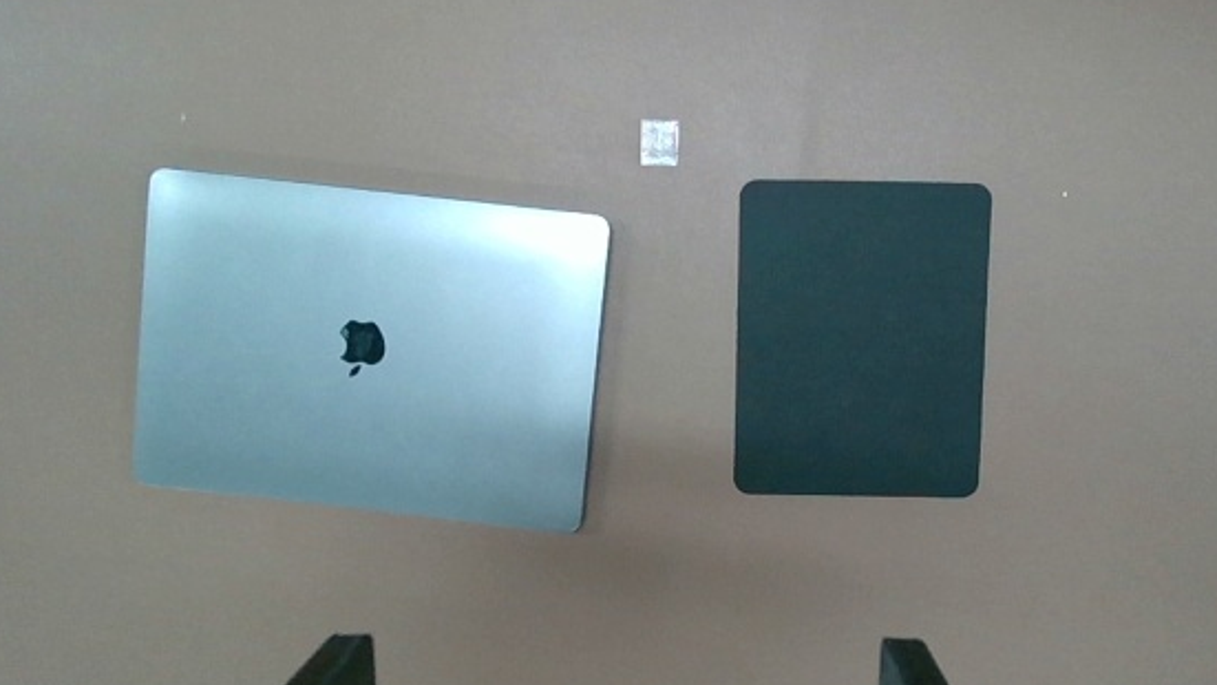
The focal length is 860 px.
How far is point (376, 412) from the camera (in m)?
0.56
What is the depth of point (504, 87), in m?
0.56
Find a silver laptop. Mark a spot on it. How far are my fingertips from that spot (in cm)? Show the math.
Where the fingertips would meet: pixel (629, 658), depth: about 16.4 cm
Silver laptop: pixel (358, 348), depth: about 55.8 cm
Forward = object depth - fingertip depth = 55.8 - 16.4 = 39.4 cm
Right of the fingertips: about -20.1 cm
Down from the fingertips: about -5.3 cm
Distance = sqrt(forward^2 + right^2 + down^2) = sqrt(39.4^2 + (-20.1)^2 + (-5.3)^2) = 44.5 cm
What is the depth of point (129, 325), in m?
0.57
